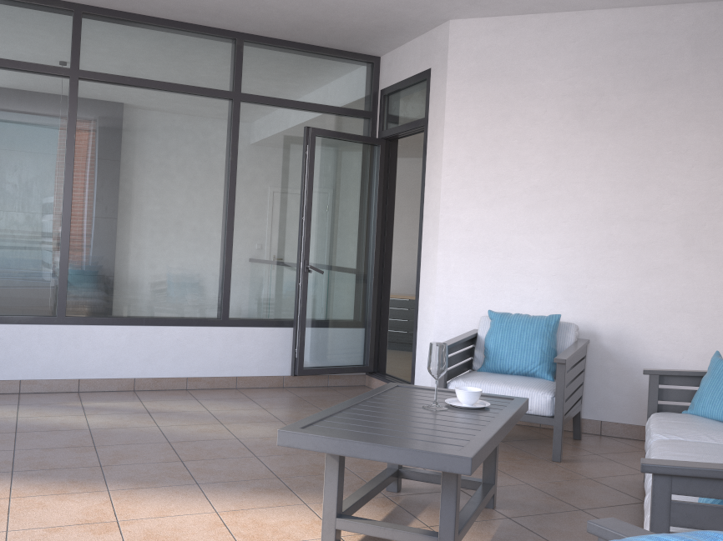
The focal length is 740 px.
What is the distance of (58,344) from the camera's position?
18.0 feet

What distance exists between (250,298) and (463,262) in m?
1.85

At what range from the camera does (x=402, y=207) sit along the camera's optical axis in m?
10.6

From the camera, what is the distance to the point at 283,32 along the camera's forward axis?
5943 millimetres

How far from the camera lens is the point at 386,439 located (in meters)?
2.63

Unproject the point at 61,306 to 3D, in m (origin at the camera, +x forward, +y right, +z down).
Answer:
(5.51, -2.23, 0.27)

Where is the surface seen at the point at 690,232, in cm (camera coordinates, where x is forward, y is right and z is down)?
(482, 215, -25)

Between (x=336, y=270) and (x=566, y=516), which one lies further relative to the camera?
(x=336, y=270)

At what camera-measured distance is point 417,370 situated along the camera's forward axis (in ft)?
18.5

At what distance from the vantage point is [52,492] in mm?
3292

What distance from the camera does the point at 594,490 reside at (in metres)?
3.75

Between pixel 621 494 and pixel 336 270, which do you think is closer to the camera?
pixel 621 494

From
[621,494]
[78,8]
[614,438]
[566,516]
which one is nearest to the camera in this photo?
[566,516]

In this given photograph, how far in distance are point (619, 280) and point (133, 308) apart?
3592 millimetres

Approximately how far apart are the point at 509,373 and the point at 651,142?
5.95 ft

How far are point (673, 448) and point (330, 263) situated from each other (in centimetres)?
358

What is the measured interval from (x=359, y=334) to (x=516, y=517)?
3.16 meters

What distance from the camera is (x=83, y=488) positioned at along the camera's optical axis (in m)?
3.37

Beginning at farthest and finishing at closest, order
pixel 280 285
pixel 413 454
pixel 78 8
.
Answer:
pixel 280 285
pixel 78 8
pixel 413 454

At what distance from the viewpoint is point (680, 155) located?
4.84 metres

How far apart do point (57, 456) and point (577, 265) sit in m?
3.44

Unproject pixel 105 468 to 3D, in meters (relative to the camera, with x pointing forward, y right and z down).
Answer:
(3.69, -1.27, 0.98)

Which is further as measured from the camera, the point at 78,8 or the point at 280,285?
the point at 280,285
